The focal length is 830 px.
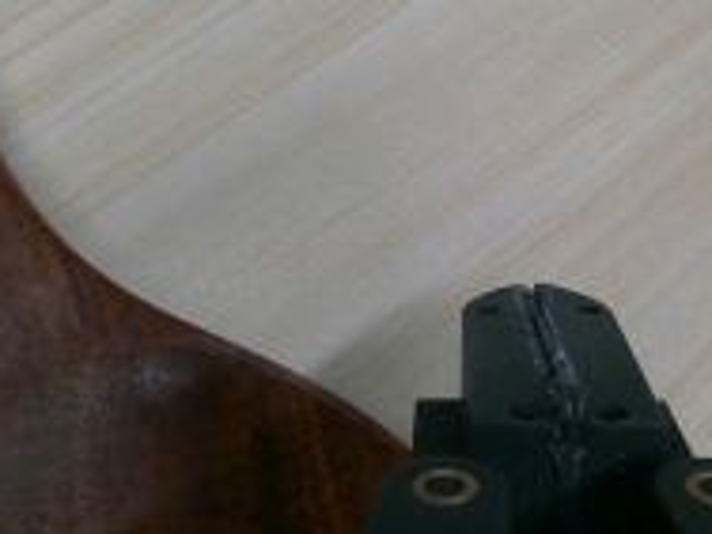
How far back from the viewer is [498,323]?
95 millimetres

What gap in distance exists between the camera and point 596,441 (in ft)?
0.24

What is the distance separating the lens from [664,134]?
150 mm

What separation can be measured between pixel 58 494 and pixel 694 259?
0.351 ft

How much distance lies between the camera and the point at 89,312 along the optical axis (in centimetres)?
10.0

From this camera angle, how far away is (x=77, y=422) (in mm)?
95

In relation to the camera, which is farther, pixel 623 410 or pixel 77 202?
pixel 77 202

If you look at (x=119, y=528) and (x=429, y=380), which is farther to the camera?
(x=429, y=380)

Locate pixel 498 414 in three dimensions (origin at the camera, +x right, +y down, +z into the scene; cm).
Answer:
(1.4, 1.4, 7.8)

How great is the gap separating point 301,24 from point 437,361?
0.07 m

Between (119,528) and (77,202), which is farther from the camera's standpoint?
(77,202)

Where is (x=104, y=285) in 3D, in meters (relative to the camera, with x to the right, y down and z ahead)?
(-0.029, 0.002, 0.102)

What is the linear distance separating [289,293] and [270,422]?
1.46 inches

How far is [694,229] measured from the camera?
14.2 centimetres

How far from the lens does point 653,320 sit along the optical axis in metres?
0.14

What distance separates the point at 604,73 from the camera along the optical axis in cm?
15.4

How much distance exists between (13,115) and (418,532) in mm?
105

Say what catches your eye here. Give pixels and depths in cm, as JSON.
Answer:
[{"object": "wooden spoon", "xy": [62, 475], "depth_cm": 9.3}]
